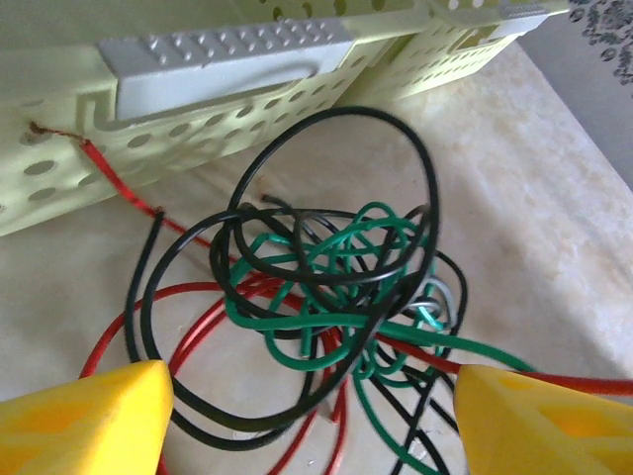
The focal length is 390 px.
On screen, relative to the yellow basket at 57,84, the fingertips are lower.
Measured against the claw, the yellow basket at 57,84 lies left.
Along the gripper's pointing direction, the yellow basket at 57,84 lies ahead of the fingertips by 0.7 centimetres.
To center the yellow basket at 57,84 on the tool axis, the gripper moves 4.7 centimetres left and 6.7 centimetres up.
